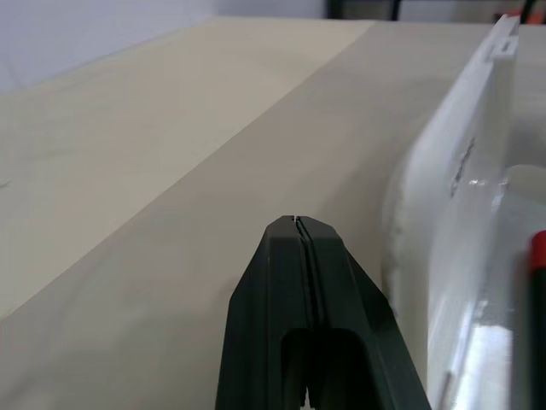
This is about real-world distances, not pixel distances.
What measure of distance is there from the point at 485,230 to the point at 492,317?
0.049m

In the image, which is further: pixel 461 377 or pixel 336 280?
pixel 461 377

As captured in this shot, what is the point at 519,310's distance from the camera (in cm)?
14.6

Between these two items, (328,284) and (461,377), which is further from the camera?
(461,377)

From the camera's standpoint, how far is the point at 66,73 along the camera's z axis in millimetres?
523

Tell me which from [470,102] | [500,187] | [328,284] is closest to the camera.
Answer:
[328,284]

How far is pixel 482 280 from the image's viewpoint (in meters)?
0.157

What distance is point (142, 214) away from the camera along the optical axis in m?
0.234

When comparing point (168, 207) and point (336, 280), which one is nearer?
point (336, 280)

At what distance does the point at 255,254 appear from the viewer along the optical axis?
0.243 feet

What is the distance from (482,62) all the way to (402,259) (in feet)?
0.344

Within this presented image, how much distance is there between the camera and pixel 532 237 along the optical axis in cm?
17.0

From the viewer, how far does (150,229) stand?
22.2 cm

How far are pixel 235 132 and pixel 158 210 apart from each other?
114 millimetres

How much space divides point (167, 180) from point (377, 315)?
22.9 centimetres

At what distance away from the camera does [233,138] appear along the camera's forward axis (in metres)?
0.304

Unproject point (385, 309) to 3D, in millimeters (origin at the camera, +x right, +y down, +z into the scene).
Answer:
(21, 20, 64)

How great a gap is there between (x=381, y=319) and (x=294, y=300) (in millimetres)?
17

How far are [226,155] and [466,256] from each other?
0.196 metres

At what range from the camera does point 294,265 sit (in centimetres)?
6.8

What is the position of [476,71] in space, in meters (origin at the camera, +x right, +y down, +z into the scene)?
(0.076, -0.050, 0.123)

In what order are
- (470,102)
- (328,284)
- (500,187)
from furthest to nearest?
(500,187)
(470,102)
(328,284)

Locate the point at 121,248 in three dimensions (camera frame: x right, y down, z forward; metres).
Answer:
(-0.096, 0.027, 0.212)
